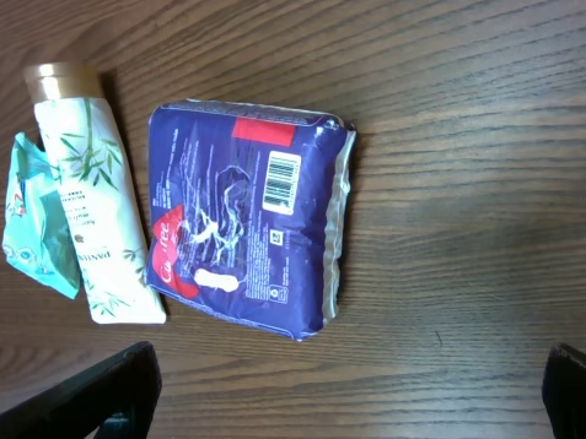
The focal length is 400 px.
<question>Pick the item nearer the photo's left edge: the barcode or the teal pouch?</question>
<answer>the teal pouch</answer>
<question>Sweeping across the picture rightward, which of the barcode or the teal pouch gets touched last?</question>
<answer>the barcode</answer>
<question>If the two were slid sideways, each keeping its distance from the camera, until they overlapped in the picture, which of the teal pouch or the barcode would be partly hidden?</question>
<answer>the teal pouch</answer>
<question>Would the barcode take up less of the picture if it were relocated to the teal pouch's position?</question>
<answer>yes</answer>
